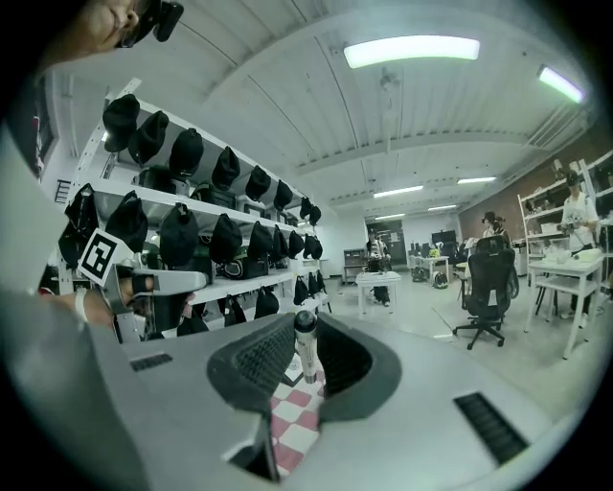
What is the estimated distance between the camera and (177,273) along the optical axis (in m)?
0.156

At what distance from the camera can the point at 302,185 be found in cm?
311.7

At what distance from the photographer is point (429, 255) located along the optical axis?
3.459m

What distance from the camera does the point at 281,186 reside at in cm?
114.2

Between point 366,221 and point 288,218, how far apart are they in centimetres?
388.0

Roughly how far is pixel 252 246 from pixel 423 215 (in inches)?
207.56

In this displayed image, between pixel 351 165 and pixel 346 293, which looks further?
pixel 346 293

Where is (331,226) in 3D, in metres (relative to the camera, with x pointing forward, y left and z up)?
(4.904, -0.890, 0.577)

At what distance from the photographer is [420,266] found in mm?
3921

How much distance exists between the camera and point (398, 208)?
13.686 ft

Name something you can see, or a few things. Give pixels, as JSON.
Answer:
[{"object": "pen", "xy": [305, 346]}]

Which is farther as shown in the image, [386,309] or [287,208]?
[386,309]

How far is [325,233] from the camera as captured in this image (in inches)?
197.11

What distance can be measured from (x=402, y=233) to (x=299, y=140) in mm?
4211

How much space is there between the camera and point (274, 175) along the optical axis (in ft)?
3.792

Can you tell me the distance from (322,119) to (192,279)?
7.250ft

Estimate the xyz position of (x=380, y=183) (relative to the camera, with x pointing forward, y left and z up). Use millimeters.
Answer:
(3351, -1943, 1559)

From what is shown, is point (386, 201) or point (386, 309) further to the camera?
point (386, 201)
